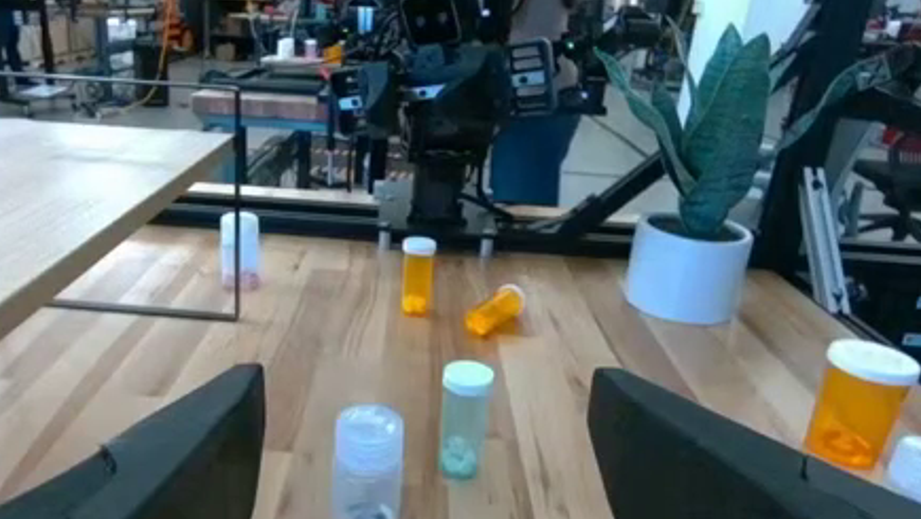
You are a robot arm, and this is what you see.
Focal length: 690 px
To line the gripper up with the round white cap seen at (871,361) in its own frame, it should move 28.0cm to the right and 12.6cm down.
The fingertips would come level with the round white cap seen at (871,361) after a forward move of 26.7cm.
